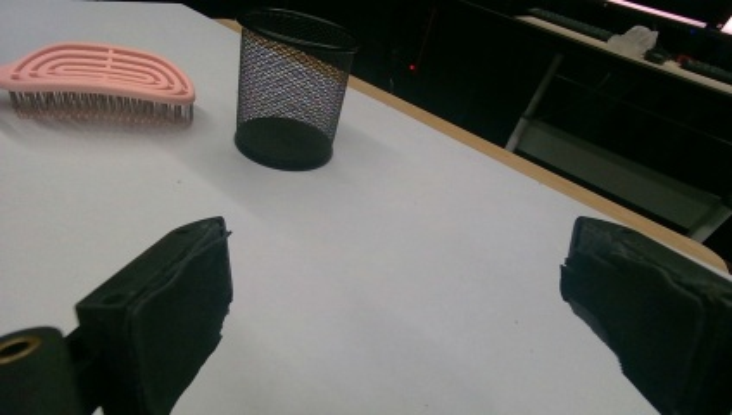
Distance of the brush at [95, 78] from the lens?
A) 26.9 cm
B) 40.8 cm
A) 26.9 cm
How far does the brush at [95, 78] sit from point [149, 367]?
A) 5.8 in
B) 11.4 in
B) 11.4 in
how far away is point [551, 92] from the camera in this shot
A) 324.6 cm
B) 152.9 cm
B) 152.9 cm
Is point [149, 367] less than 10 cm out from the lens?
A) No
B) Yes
B) Yes
